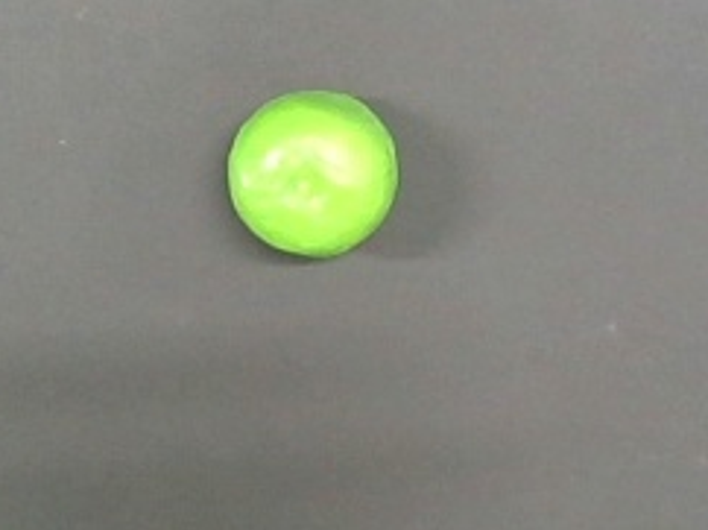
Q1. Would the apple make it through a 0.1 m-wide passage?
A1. yes

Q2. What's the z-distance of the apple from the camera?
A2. about 0.499 m

